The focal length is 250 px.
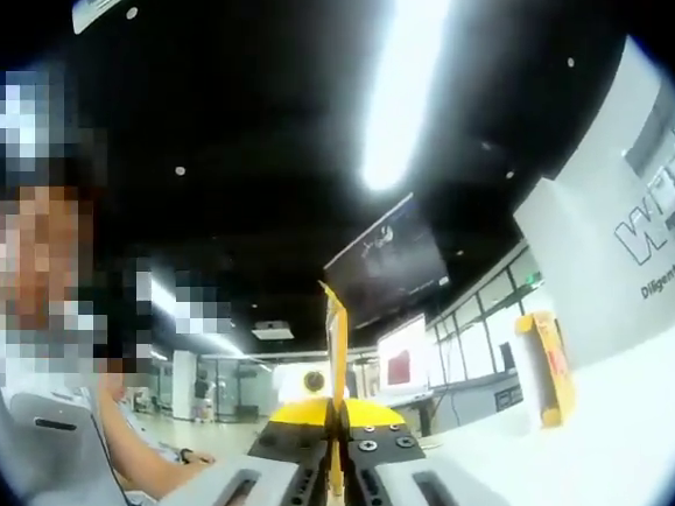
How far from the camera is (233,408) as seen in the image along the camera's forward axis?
13.497ft

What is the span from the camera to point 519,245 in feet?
10.548

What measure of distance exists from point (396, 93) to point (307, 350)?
511.5 centimetres

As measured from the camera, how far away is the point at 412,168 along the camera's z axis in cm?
229.0

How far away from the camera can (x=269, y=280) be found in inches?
138.31

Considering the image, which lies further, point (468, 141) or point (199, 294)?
point (199, 294)

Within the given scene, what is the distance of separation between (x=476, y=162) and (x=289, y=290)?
3138 millimetres

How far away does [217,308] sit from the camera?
3.972 m

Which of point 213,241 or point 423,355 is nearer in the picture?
point 423,355

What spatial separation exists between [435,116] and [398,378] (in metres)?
2.086

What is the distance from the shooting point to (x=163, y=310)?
3839mm

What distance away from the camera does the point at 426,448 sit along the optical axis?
39.9cm

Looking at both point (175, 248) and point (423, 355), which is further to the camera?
point (175, 248)

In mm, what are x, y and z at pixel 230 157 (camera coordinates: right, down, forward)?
(-956, -884, 1966)

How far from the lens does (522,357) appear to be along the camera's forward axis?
347 millimetres

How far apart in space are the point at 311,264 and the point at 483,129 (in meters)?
2.652

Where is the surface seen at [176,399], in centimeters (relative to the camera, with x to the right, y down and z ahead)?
(-358.3, 308.2, 383.8)
